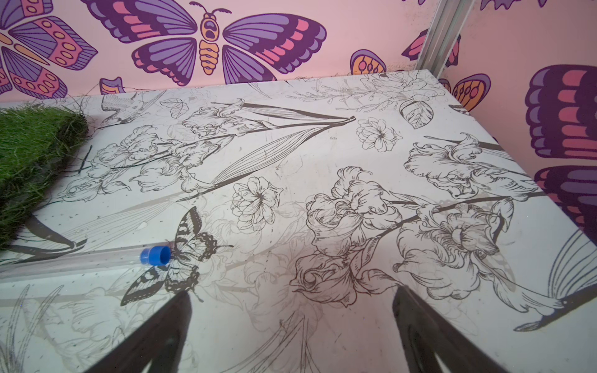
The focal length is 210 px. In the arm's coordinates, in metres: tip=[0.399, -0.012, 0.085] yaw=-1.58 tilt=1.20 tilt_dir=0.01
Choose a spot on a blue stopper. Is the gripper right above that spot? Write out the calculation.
Blue stopper: pixel (156, 255)
Where the gripper would land: (300, 333)
Error right in the picture ≈ -0.121 m
Error up in the picture ≈ 0.051 m
Picture right, in the arm's axes = (cos(yaw), sin(yaw)) = (cos(-1.58), sin(-1.58)) = (-0.009, -1.000)
Picture up, in the arm's axes = (-sin(yaw), cos(yaw)) = (1.000, -0.009)
Move = error right * picture right + error up * picture up = -0.121 * (-0.009, -1.000) + 0.051 * (1.000, -0.009) = (0.052, 0.121) m
New position = tip + move = (0.399, -0.012) + (0.052, 0.121) = (0.451, 0.109) m
Length of the move = sqrt(0.052^2 + 0.121^2) = 0.132 m
Lined up (within 0.02 m)? 0.132 >= 0.02, so no
